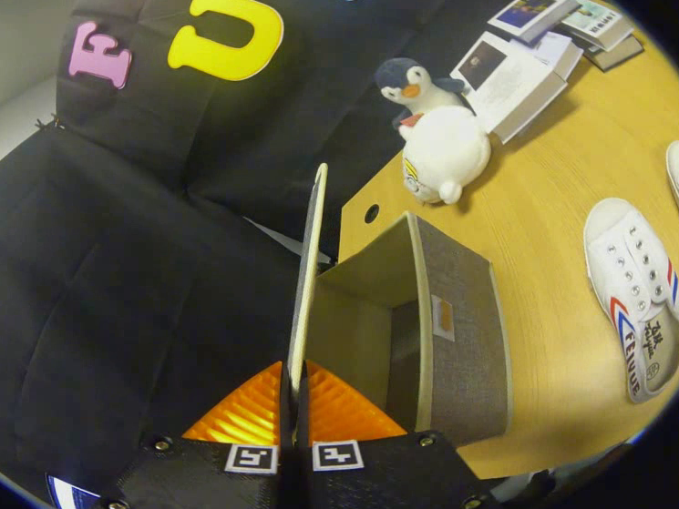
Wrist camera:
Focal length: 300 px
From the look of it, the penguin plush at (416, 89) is 448 mm from the camera.
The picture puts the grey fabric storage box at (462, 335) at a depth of 246 mm.
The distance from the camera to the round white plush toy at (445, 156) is 423 mm.
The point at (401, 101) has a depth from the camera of 490 mm.
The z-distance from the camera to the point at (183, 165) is 901 mm.
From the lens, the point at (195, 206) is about 938 mm away.
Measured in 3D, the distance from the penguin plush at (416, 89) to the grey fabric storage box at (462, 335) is 464 mm.
